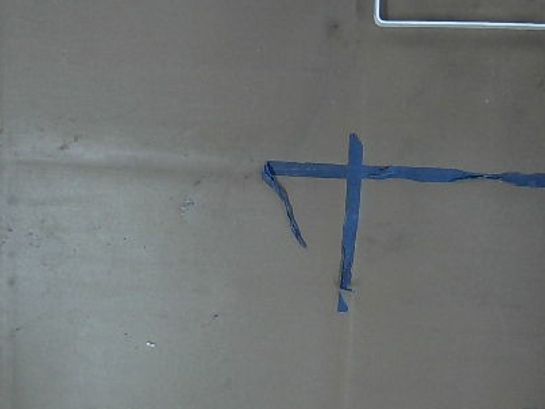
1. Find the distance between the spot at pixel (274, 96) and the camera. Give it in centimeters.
43.6
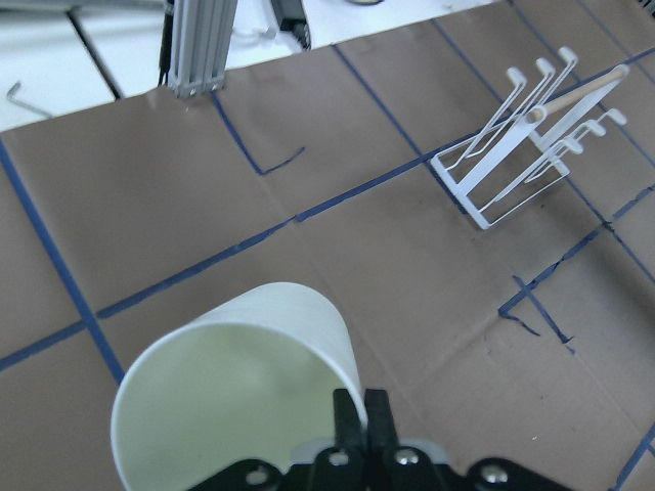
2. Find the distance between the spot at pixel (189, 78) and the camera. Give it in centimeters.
57.9
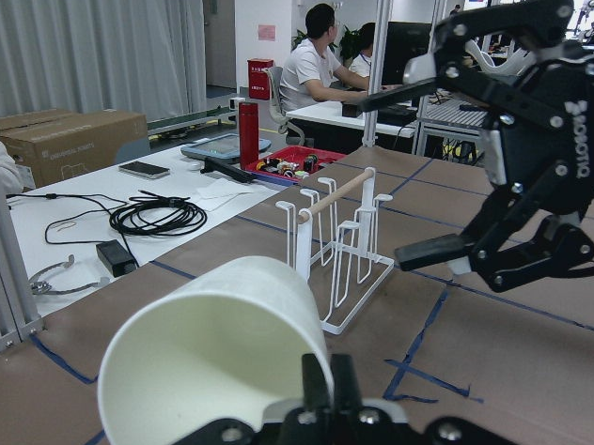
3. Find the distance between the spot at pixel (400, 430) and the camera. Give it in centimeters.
11.2
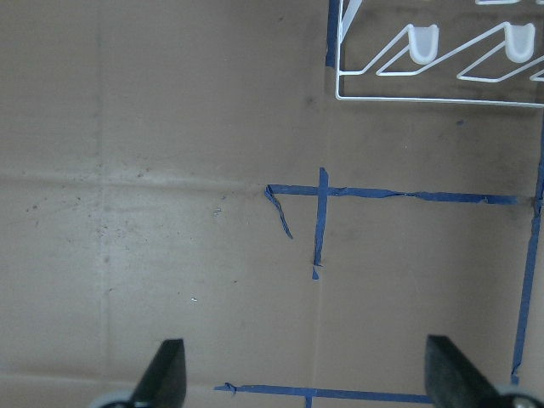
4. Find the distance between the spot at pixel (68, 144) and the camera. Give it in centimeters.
44.5
